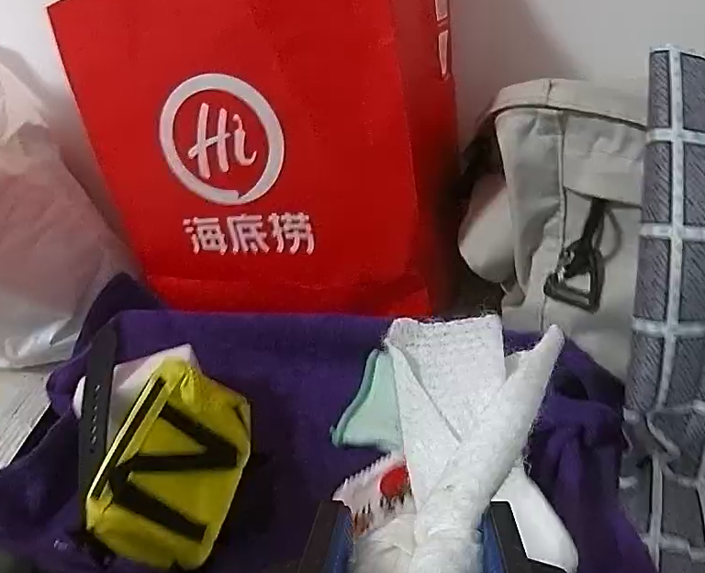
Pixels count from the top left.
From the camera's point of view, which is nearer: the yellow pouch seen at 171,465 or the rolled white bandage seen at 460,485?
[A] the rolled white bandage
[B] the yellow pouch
[A] the rolled white bandage

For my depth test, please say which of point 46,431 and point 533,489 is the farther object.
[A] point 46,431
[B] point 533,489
[A] point 46,431

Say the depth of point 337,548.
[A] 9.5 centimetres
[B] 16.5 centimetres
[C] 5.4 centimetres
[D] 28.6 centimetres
[A] 9.5 centimetres

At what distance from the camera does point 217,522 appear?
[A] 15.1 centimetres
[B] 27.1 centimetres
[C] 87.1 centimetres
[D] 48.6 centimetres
[B] 27.1 centimetres

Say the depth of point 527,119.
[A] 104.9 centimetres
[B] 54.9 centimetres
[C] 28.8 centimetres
[C] 28.8 centimetres

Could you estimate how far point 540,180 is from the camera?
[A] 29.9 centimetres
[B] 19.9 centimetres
[A] 29.9 centimetres

